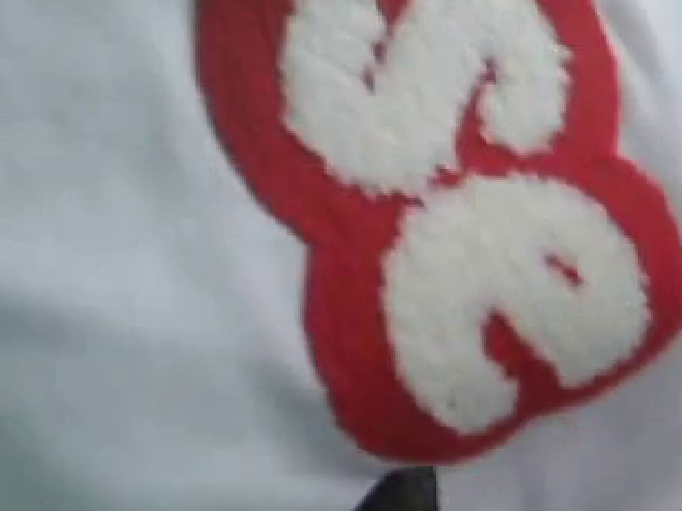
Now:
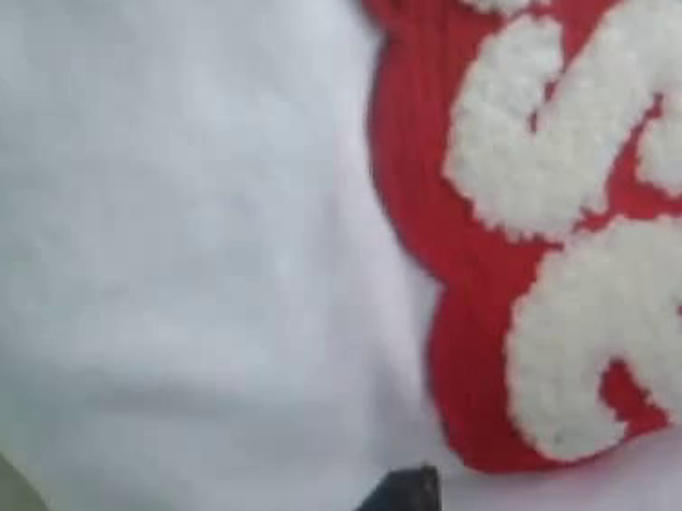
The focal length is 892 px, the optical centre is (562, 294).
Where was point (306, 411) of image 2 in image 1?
out of view
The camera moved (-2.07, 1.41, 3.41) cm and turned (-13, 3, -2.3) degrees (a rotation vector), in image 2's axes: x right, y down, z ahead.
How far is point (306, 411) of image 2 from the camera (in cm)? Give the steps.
Match in image 1: out of view, so can't triangulate
Depth ≈ 11.9 cm
